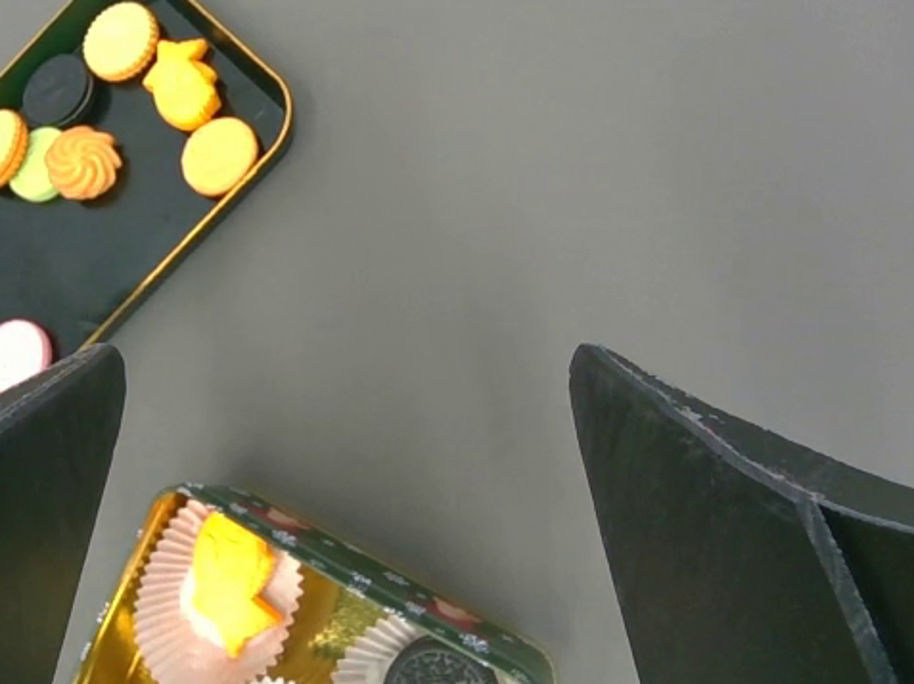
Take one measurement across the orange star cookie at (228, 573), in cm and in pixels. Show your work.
True span ≈ 4.8 cm
Endpoints: (200, 534), (268, 627)
Span in pixels = √((268 - 200)² + (627 - 534)²) = 115 px
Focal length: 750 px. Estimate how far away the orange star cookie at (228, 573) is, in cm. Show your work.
Distance = focal length · true span / span in pixels = 750 · 4.8 / 115 = 31.3 cm
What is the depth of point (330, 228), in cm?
37.7
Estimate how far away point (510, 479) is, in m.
0.317
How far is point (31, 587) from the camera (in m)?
0.108
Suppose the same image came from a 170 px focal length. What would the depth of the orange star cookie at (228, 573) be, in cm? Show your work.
Distance = focal length · true span / span in pixels = 170 · 4.8 / 115 = 7.1 cm
